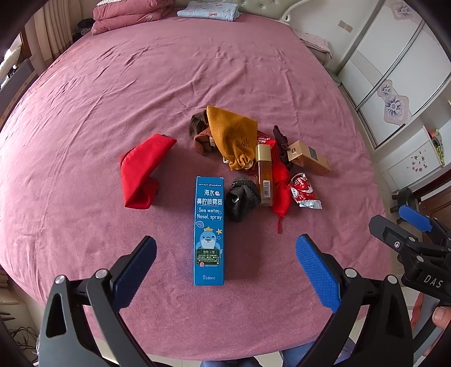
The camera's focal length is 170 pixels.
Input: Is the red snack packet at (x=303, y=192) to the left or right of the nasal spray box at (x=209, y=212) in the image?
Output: right
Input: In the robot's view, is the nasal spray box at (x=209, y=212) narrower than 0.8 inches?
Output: no
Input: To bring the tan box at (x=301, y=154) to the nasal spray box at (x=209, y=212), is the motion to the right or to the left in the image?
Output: left
